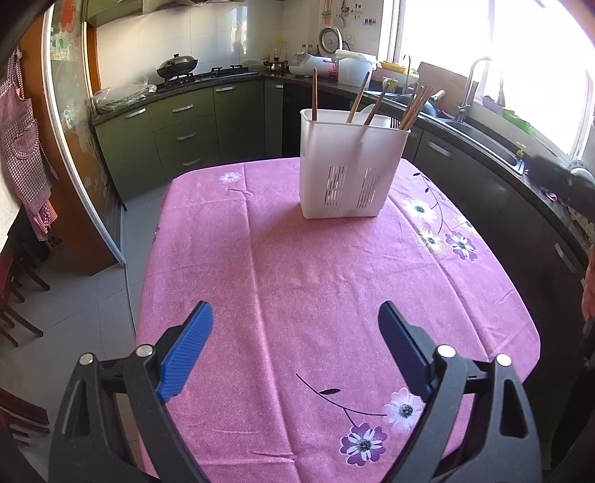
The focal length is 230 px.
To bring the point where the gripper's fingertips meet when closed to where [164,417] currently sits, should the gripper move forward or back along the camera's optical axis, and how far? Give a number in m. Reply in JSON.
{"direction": "back", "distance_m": 0.089}

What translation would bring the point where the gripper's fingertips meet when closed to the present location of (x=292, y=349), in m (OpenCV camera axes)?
(-0.003, 0.075, 0.090)

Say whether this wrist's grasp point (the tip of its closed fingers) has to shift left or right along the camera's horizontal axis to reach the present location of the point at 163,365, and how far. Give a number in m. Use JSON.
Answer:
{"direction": "left", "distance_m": 0.046}

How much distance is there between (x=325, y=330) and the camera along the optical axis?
0.237 metres

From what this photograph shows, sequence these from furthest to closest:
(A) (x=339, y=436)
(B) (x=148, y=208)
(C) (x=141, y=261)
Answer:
1. (B) (x=148, y=208)
2. (C) (x=141, y=261)
3. (A) (x=339, y=436)

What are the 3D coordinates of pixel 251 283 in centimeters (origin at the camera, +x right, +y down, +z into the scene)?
(-5.2, 4.8, 27.3)

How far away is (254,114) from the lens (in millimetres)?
1570

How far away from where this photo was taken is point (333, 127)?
0.240 m

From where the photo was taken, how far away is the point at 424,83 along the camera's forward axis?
0.924 metres

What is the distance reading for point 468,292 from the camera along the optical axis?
0.267m

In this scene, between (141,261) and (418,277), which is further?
(141,261)

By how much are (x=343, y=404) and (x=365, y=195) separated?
280 mm

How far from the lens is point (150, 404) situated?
0.044m

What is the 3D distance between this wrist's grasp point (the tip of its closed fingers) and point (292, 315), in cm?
12.5

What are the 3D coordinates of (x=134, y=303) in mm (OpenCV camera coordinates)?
(-848, 311, 960)

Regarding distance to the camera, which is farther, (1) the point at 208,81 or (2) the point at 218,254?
(1) the point at 208,81

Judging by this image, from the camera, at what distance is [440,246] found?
0.328m

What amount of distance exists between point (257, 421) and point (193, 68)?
1.941 meters

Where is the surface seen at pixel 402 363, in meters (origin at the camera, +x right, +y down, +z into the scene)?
(0.045, 0.050, 0.079)

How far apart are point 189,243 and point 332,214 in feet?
0.728

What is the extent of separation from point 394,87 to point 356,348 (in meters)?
1.453

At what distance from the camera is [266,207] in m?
0.371

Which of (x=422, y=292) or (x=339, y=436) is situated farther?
(x=422, y=292)

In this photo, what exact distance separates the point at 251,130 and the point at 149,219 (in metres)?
1.047

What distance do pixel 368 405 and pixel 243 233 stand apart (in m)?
0.277

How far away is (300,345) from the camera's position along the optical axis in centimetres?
22.4

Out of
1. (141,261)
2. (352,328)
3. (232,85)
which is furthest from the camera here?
(232,85)
